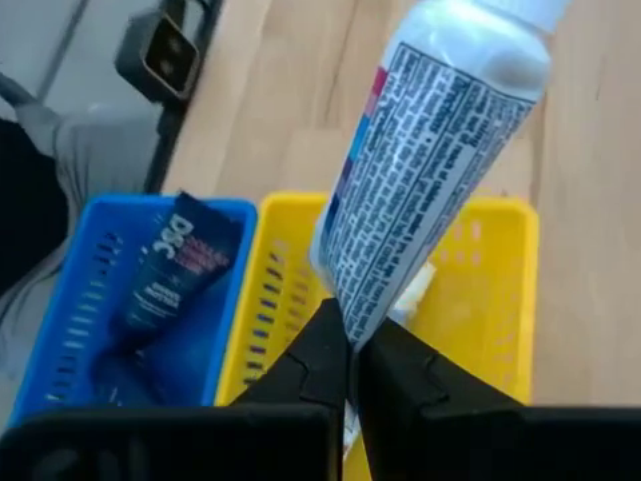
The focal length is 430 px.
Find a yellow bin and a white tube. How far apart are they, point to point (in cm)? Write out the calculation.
Yellow bin: at (473, 321), depth: about 19.9 cm
White tube: at (466, 62), depth: about 5.9 cm
Offset across the image: about 8.3 cm
Depth offset = 19.9 - 5.9 = 14.0 cm
Straight-line distance = sqrt(offset across the image^2 + depth offset^2) = sqrt(8.3^2 + 14.0^2) = 16.3 cm
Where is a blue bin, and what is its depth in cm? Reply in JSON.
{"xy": [116, 231], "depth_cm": 25.2}
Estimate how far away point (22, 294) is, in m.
0.613
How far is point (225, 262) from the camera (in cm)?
22.1
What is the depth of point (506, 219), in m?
0.159
